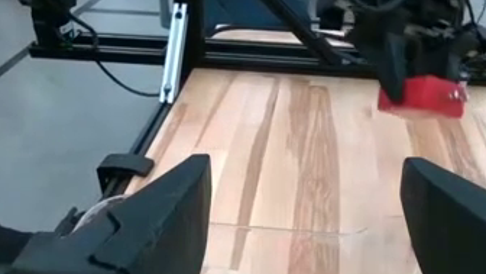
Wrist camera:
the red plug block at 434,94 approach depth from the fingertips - 264 mm
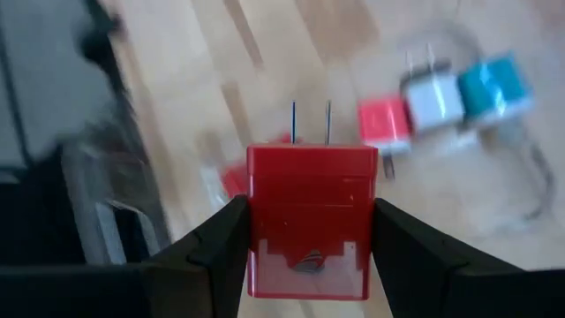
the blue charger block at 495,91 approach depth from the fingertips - 66 mm
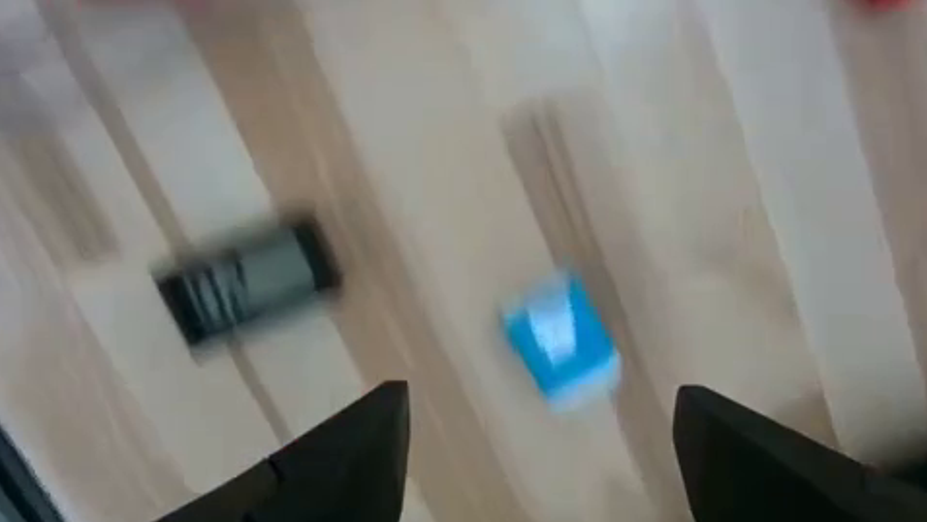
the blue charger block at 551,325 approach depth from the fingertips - 114 mm
